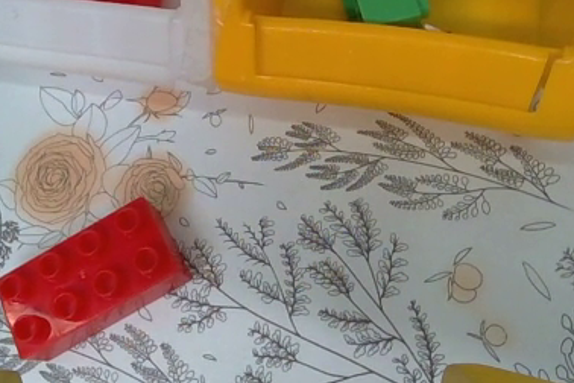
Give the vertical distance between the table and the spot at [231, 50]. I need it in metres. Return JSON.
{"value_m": 0.042}
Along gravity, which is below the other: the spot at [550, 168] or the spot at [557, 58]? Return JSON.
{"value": "spot at [550, 168]"}
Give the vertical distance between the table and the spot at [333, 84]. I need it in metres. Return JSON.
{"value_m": 0.033}
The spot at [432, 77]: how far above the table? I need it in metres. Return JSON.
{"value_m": 0.037}
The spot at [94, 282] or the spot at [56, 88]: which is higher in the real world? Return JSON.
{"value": "spot at [94, 282]"}
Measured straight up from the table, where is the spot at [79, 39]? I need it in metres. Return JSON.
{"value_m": 0.037}
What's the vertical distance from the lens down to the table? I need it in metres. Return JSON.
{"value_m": 0.214}
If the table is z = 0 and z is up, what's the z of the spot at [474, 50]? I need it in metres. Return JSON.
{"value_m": 0.045}
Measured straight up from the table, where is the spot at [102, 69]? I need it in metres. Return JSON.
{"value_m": 0.030}
